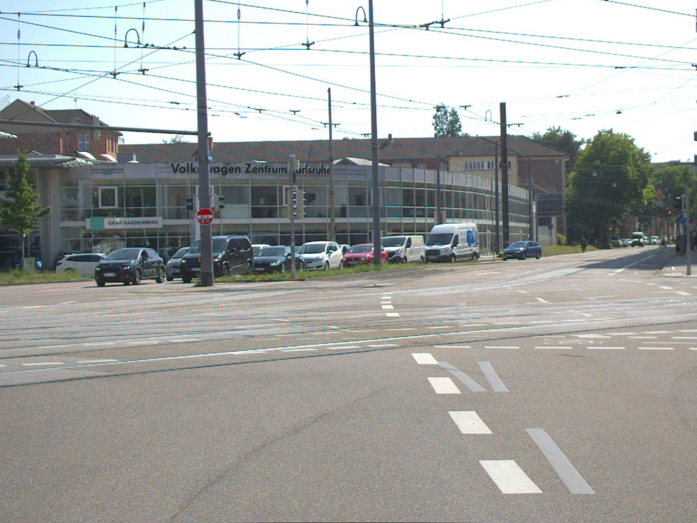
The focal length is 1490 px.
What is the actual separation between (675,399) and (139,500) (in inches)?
286

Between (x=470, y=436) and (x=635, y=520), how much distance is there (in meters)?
3.70

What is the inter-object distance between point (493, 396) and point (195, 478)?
5581 mm

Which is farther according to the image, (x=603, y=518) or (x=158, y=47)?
(x=158, y=47)

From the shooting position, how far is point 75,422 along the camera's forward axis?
13.0 meters

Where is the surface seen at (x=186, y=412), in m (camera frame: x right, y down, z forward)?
(-1.49, 1.38, 13.70)

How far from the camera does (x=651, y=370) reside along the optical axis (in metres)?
17.6

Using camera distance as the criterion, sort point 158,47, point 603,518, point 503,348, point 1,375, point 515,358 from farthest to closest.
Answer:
point 158,47 > point 503,348 > point 515,358 > point 1,375 > point 603,518

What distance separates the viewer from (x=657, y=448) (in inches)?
454

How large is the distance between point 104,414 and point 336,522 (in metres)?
5.56

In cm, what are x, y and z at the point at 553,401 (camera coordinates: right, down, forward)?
(201, 136, 1463)

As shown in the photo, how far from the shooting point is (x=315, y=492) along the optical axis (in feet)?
31.4

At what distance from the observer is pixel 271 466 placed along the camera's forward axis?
1065cm

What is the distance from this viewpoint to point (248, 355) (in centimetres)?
1975

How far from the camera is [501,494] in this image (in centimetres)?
959

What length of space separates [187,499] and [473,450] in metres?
2.84

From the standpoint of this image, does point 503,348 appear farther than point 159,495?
Yes

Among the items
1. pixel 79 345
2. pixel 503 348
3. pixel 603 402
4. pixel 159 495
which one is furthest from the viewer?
pixel 79 345

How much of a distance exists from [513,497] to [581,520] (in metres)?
0.80

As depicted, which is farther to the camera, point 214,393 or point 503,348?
point 503,348

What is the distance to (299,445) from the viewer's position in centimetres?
1167

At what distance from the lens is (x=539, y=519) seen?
8653mm

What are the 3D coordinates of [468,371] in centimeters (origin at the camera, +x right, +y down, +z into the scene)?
(138, 126, 1721)
